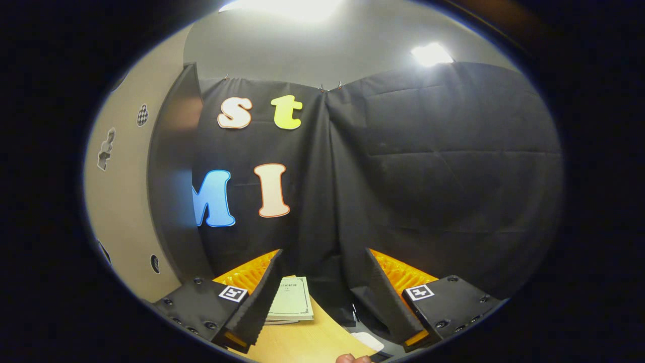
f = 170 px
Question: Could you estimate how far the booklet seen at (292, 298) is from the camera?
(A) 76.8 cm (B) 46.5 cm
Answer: (B) 46.5 cm

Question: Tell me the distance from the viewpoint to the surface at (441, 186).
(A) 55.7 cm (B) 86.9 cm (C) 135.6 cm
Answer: (A) 55.7 cm

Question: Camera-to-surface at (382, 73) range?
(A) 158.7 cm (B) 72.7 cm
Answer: (B) 72.7 cm

